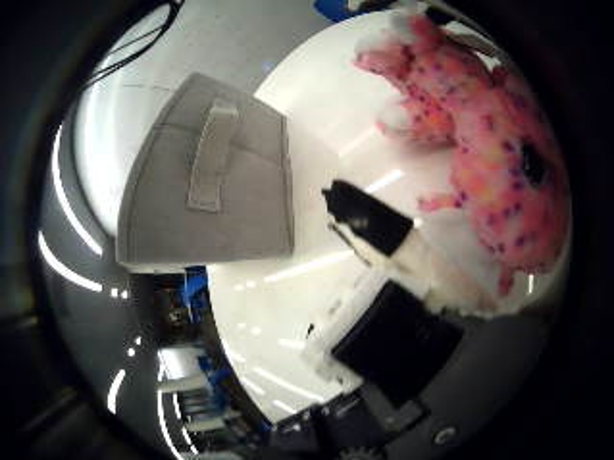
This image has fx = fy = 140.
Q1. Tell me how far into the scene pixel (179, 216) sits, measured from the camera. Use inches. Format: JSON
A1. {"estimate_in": 3.2}

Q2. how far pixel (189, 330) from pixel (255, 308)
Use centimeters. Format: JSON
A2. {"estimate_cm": 744.5}

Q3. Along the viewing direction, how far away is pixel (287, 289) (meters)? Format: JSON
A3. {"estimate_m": 0.168}

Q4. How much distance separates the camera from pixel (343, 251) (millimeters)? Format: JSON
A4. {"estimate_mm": 123}

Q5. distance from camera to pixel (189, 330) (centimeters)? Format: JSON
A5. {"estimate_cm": 415.0}

